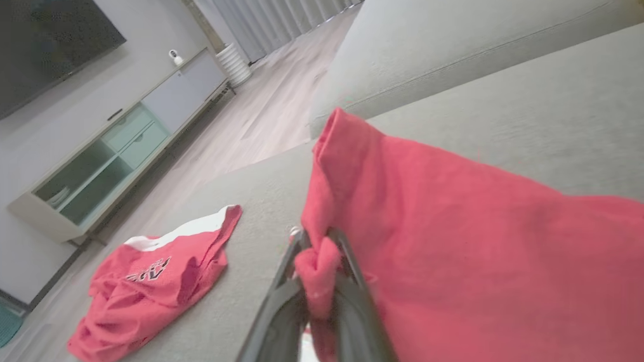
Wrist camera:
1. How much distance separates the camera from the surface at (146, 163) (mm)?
Maybe 2235 mm.
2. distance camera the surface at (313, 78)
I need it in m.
2.171 m, roughly.
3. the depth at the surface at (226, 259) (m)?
Roughly 0.333 m from the viewpoint.
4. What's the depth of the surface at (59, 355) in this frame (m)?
That's 1.169 m.
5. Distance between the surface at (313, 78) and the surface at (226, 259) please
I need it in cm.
Around 199.2 cm, point to point.
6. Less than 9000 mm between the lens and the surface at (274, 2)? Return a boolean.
True
